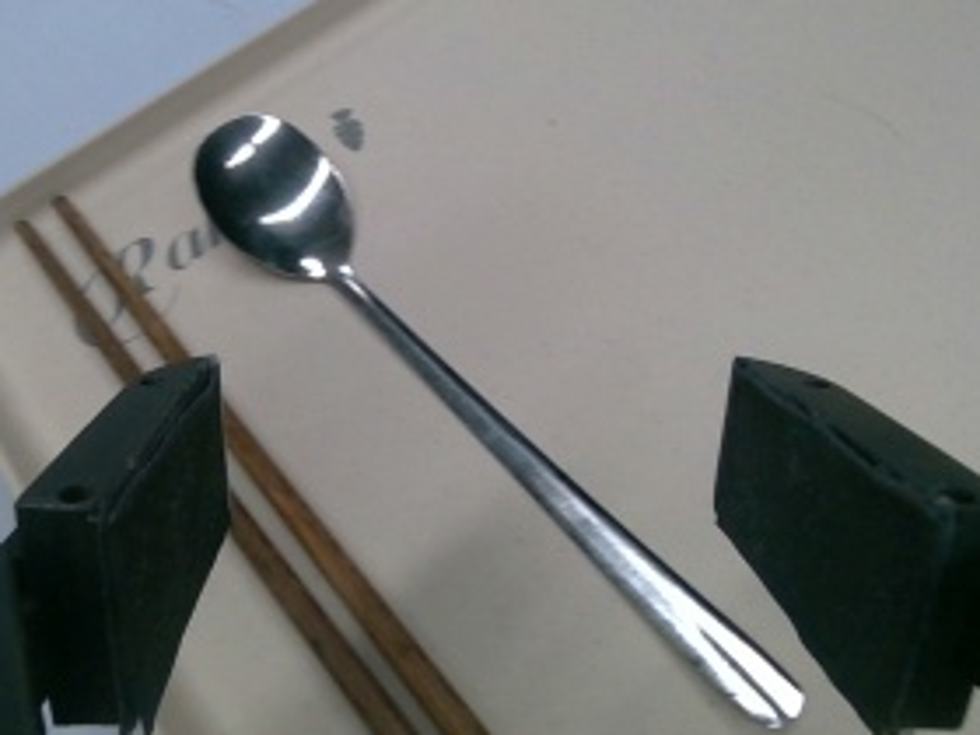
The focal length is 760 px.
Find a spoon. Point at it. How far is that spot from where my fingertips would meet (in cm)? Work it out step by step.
Where the fingertips would meet: at (462, 407), depth ~ 11.2 cm
Spoon: at (474, 418), depth ~ 16.4 cm
Ahead = object depth - fingertip depth = 16.4 - 11.2 = 5.2 cm
Right of the fingertips ~ 0.8 cm
Down from the fingertips ~ 0.6 cm
Total distance = sqrt(ahead**2 + right**2 + down**2) = sqrt(5.2**2 + 0.8**2 + 0.6**2) = 5.3 cm
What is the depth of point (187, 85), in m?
0.23
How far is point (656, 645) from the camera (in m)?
0.13
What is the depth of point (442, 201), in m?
0.20
